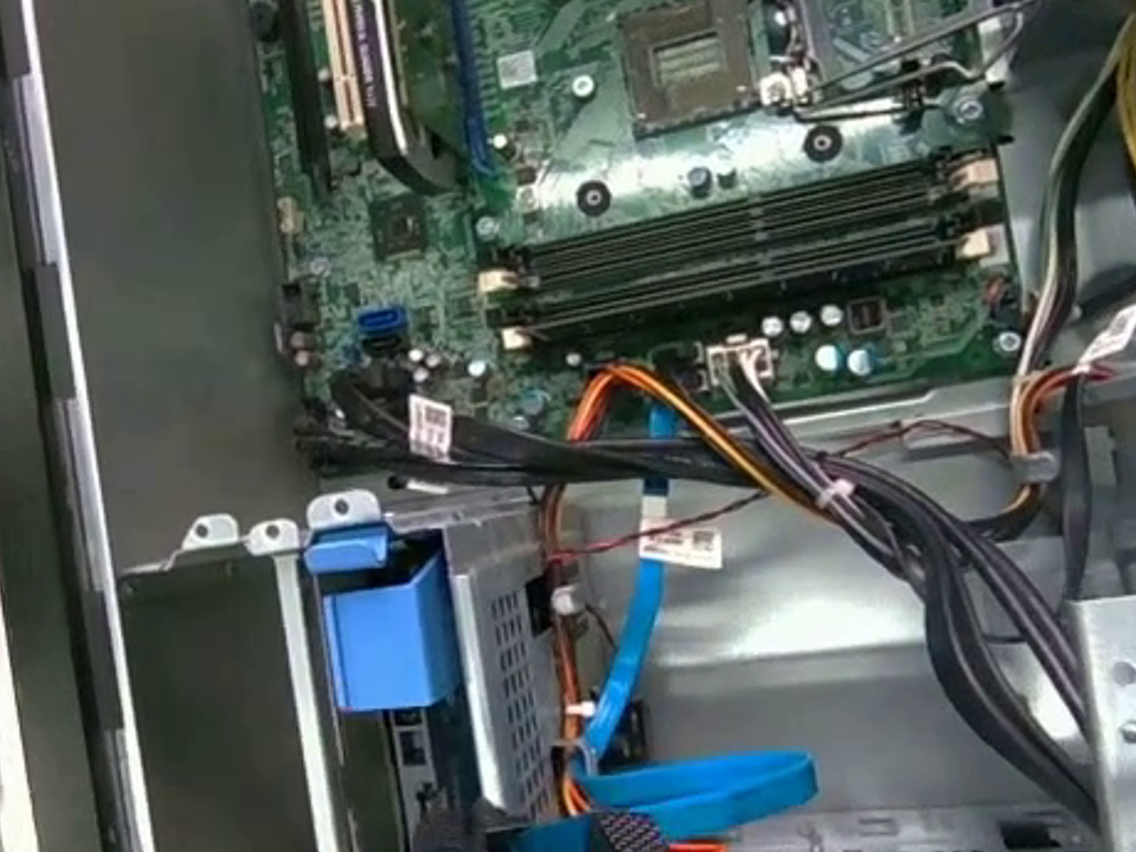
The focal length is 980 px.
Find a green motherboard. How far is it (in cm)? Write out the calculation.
Pixel: (547, 171)
Endpoints: (272, 162), (1005, 120)
Apparent span = sqrt((1005 - 272)^2 + (162 - 120)^2) = 734 px
Actual span ≈ 25.4 cm
Distance = focal length * actual span / apparent span = 980 * 25.4 / 734 = 33.9 cm
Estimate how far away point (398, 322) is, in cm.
35.7
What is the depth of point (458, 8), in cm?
34.5
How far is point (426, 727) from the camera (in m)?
0.216
